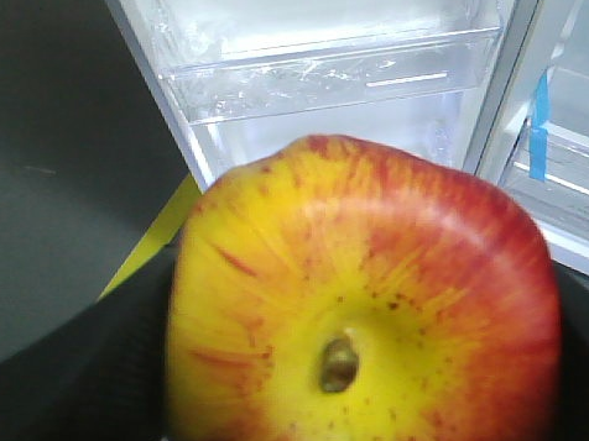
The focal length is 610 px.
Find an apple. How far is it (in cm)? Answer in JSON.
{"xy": [365, 305], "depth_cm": 9.5}
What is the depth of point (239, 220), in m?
0.097
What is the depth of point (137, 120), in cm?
137.3
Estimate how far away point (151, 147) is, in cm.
133.6
